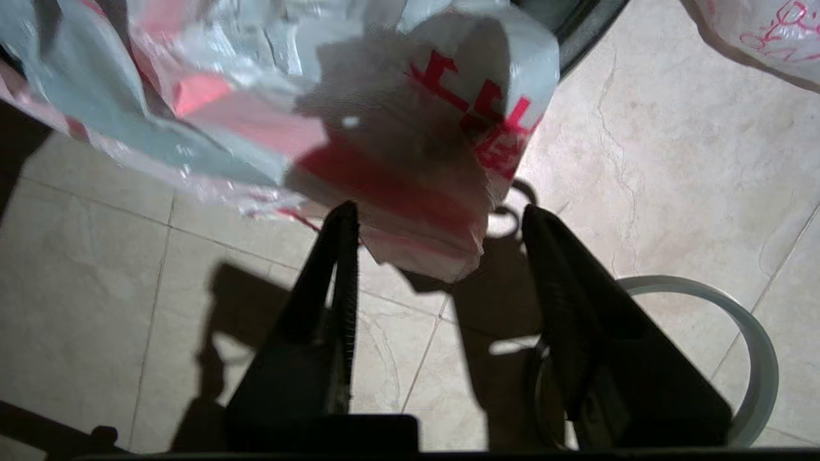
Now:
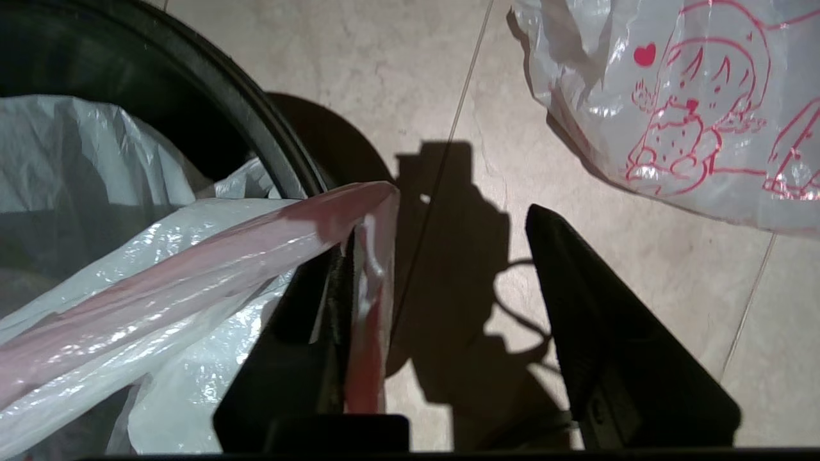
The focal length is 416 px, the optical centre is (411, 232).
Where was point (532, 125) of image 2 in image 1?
out of view
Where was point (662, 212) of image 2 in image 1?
[770, 86]
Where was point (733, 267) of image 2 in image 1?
out of view
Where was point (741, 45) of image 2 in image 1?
out of view
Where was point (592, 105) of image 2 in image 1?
out of view
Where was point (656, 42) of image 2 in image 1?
out of view
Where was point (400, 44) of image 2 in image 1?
out of view
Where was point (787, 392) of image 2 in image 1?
out of view
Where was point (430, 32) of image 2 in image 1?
out of view
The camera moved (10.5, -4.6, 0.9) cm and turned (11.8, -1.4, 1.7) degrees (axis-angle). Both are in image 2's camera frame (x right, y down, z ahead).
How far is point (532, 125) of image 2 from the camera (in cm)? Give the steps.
In image 1: out of view, so can't triangulate
Depth by eye: about 38.5 cm
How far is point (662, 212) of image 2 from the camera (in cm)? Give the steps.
In image 1: (770, 86)
Lens distortion: small
Without the rotation = (770, 86) rotated by (-11.8, 1.4, -1.7) degrees = (766, 165)
Shift in x = 766 - 662 = 104 px
Pixels from centre = 766 - 411 = 355 px
Depth = (focal length * move right - pixels from centre * move ahead) / shift = (416 * 10.5 - 355 * 0.9) / 104 = (4368 - 319.5) / 104 = 4048.5 / 104 = 38.9 cm
